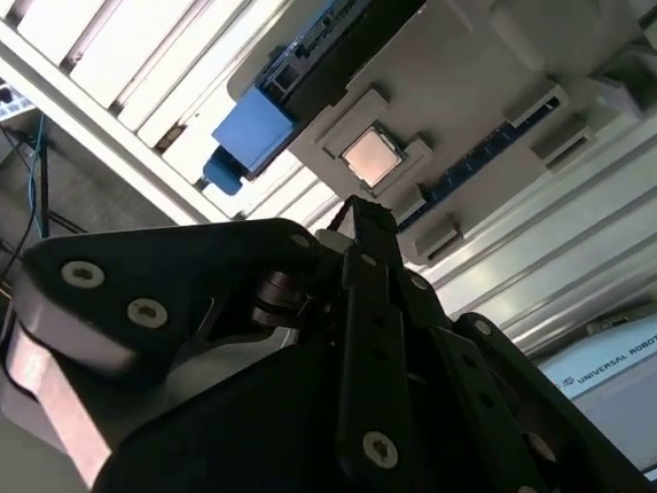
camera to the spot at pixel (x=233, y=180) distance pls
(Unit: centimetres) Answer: 18.1 cm
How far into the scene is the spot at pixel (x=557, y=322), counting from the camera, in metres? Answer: 0.414 m
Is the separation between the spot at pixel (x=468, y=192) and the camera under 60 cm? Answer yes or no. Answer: yes
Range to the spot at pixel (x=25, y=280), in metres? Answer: 0.071 m
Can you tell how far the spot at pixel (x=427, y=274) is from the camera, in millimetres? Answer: 394 mm
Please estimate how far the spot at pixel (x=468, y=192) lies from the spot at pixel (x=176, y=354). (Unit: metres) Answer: 0.306 m
